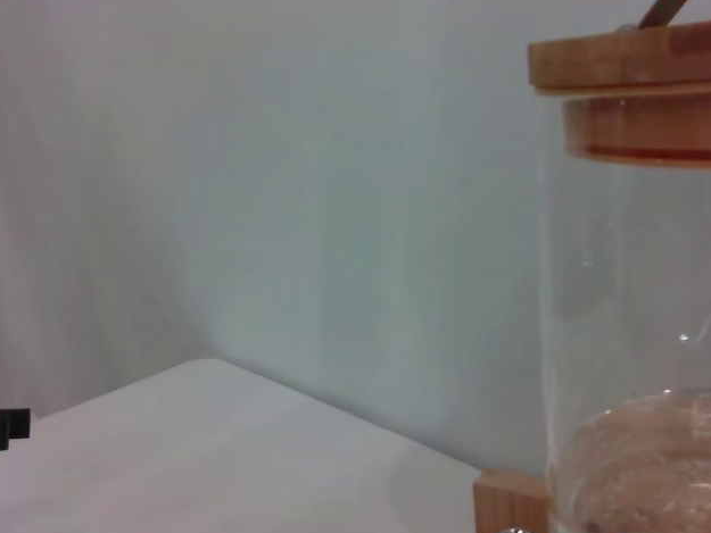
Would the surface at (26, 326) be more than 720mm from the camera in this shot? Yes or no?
Yes
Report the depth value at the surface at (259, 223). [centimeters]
71.7cm
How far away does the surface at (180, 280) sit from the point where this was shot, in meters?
0.866m
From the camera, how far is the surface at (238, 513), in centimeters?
54.4cm
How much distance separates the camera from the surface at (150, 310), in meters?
0.946m
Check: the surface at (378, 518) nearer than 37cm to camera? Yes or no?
No
